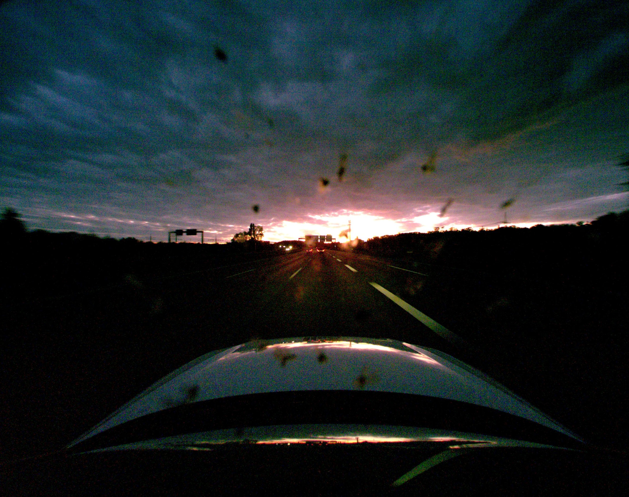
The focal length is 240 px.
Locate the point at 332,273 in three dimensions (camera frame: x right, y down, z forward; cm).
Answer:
(81, 154, 1393)

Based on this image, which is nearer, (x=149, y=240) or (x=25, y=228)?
(x=25, y=228)

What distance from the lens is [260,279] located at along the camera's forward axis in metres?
12.1

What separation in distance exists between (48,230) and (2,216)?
6.17 metres

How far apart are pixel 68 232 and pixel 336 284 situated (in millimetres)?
67273

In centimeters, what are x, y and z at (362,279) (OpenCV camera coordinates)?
(203, 149, 1096)

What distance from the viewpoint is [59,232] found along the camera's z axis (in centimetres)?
5055

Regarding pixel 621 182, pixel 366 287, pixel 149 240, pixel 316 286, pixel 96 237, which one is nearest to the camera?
pixel 366 287

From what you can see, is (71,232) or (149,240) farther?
(149,240)

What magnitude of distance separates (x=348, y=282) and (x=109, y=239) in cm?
7334

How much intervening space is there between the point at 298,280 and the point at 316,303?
16.7 ft

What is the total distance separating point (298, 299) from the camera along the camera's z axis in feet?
22.6

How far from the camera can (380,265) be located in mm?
19394

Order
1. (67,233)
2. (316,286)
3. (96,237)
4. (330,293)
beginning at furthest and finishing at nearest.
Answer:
(96,237)
(67,233)
(316,286)
(330,293)

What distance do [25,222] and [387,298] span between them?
68440 millimetres

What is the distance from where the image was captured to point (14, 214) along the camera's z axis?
43217 mm

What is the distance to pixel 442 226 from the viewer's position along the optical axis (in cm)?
6994

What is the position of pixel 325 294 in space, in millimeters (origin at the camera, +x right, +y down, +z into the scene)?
(213, 1525, 7584)

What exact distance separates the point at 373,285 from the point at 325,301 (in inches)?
127

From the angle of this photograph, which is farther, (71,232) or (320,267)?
(71,232)

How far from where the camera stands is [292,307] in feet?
19.7

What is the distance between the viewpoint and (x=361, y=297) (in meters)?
7.04

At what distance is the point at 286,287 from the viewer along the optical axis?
9.26 m
